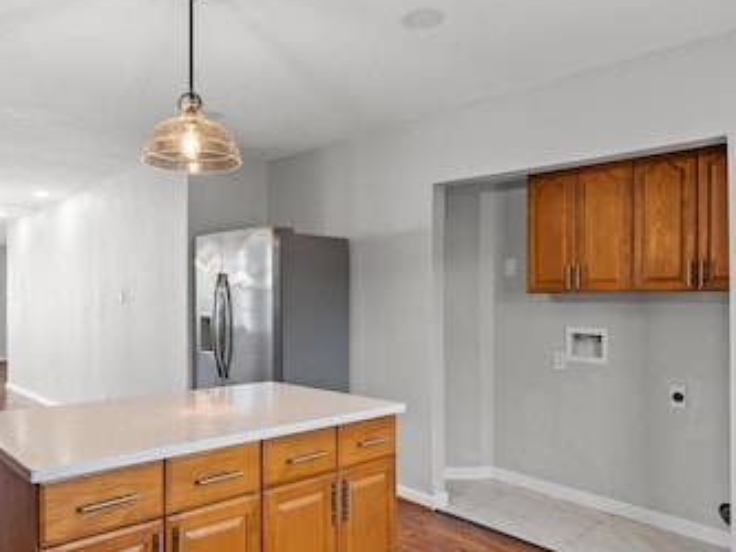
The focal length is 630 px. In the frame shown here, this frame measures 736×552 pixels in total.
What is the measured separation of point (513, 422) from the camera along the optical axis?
465 centimetres

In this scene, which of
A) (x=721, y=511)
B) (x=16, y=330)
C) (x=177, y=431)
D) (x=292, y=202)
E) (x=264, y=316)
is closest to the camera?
(x=177, y=431)

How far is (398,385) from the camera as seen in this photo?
4426 mm

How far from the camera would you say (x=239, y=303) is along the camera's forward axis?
4.50m

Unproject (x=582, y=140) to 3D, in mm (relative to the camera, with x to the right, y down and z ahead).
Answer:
(1154, -743, 3559)

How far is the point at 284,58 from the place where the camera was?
324 centimetres

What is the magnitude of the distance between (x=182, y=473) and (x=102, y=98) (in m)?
2.78

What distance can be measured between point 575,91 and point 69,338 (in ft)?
20.7

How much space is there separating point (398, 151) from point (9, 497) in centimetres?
342

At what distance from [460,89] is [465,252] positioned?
54.4 inches

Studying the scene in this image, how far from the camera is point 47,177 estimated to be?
608cm

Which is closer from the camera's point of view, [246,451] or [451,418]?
[246,451]

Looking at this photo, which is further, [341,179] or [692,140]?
[341,179]

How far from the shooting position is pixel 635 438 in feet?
13.3

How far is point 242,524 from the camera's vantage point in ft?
6.47

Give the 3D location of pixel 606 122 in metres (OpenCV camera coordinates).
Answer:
(1.25, -0.81, 3.47)

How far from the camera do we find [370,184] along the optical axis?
469cm

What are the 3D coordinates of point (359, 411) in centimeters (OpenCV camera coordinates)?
(-4, 52, 238)

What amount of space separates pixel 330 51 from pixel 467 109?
4.01 ft

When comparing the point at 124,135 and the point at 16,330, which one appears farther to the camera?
the point at 16,330

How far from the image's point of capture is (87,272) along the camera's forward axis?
6.93 m

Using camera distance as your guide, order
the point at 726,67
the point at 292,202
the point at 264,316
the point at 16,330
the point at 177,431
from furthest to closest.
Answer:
the point at 16,330 > the point at 292,202 > the point at 264,316 > the point at 726,67 > the point at 177,431

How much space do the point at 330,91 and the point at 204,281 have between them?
76.3 inches
